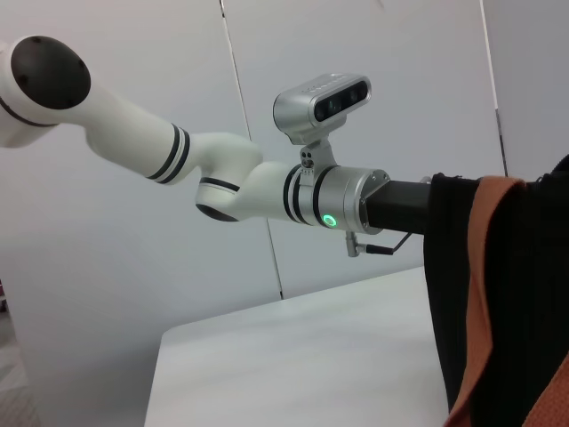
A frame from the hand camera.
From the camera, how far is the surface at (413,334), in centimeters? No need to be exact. The depth is 63 cm.
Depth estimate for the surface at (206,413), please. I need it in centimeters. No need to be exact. Approximately 53 cm.
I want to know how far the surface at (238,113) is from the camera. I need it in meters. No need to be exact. It's 0.84 m away.
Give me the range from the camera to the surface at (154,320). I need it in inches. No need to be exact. It's about 33 in away.
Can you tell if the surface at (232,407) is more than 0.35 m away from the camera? yes
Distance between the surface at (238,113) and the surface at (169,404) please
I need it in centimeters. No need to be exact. About 45 cm, straight-line.
